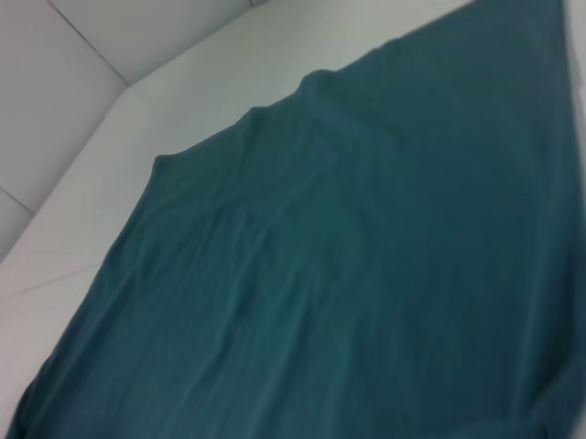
- relative depth the spot at column 5, row 28 wrt the spot at column 326, row 115: 49 centimeters
- relative depth the spot at column 214, row 419 wrt the spot at column 399, row 361: 7 centimeters
- relative depth the spot at column 35, row 43 wrt the spot at column 221, row 354: 68 centimeters
- sensor-to-spot at column 202, row 347 distance: 43 centimeters
- estimated 3D distance, the spot at column 5, row 28 to the spot at column 35, row 43: 6 centimeters
